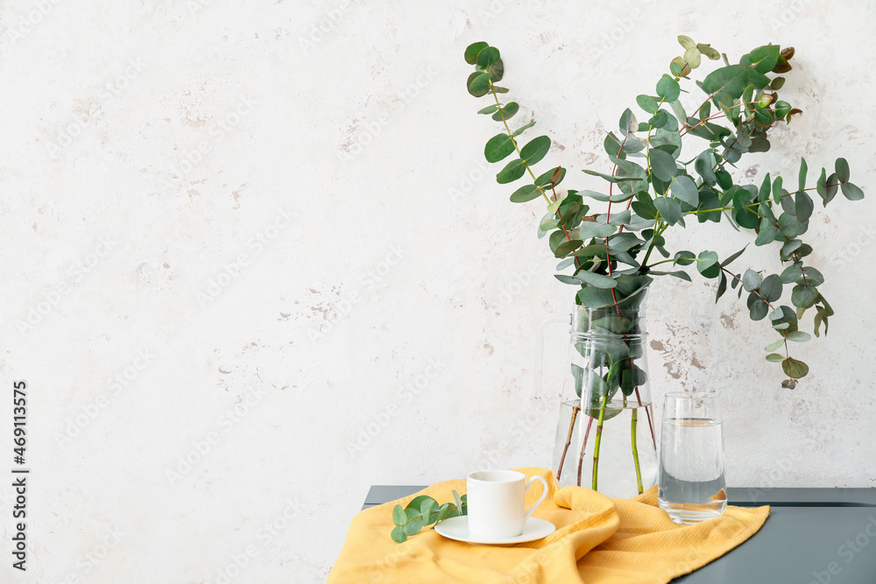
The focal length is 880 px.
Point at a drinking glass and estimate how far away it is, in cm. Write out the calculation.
Location: (692, 458)
Endpoints: (692, 391), (692, 523)
Apparent size = 523 − 391 = 132 px
Real size ≈ 13.2 cm
Depth = focal length × real size / apparent size = 880 × 13.2 / 132 = 88.0 cm
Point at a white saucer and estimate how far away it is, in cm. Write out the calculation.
Location: (463, 535)
Endpoints: (435, 530), (554, 531)
Apparent size = √((554 − 435)² + (531 − 530)²) = 119 px
Real size ≈ 11.3 cm
Depth = focal length × real size / apparent size = 880 × 11.3 / 119 = 83.6 cm
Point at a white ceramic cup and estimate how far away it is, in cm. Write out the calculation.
Location: (499, 503)
Endpoints: (469, 527), (540, 476)
Apparent size = √((540 − 469)² + (527 − 476)²) = 87 px
Real size ≈ 8.1 cm
Depth = focal length × real size / apparent size = 880 × 8.1 / 87 = 81.9 cm
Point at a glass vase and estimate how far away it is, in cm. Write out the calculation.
Location: (607, 404)
Endpoints: (604, 493), (611, 306)
Apparent size = √((611 − 604)² + (493 − 306)²) = 187 px
Real size ≈ 19.8 cm
Depth = focal length × real size / apparent size = 880 × 19.8 / 187 = 93.2 cm
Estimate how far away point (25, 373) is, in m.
1.089
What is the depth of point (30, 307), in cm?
108.4
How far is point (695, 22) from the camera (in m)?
1.068
